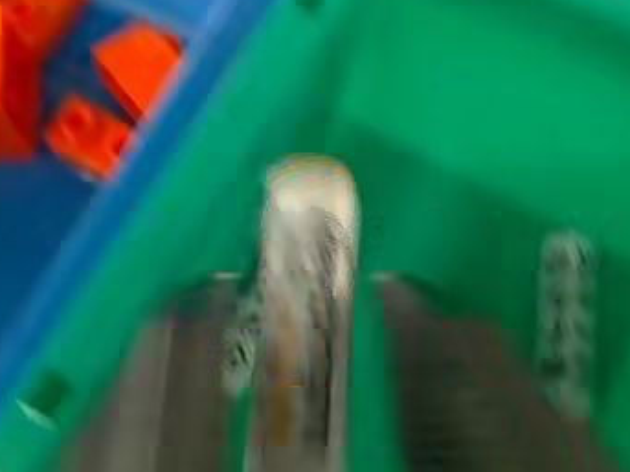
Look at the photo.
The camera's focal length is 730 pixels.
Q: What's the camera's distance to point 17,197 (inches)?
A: The depth is 7.8 inches.
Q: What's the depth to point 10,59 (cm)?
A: Estimated at 18.7 centimetres.
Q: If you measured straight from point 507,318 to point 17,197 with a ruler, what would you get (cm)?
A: Best guess: 13.8 centimetres.
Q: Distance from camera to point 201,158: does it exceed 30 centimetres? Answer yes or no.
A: no
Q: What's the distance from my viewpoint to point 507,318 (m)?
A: That's 0.197 metres.
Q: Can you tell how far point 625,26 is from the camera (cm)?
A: Looks like 14.7 centimetres.
